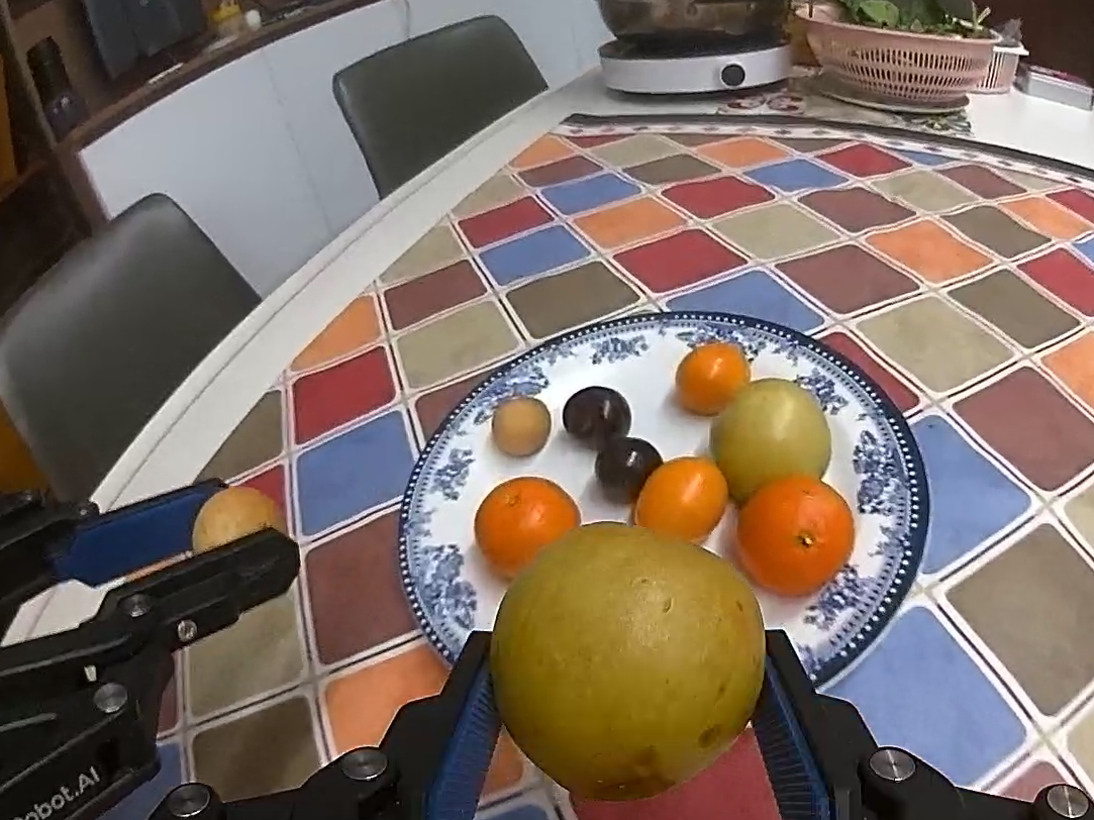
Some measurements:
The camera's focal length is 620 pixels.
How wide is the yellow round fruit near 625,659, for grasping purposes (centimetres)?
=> Roughly 4.8cm
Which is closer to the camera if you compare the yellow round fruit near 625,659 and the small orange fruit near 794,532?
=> The yellow round fruit
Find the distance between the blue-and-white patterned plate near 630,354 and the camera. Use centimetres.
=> Roughly 31.0cm
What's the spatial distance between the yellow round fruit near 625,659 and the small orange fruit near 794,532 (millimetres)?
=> Roughly 118mm
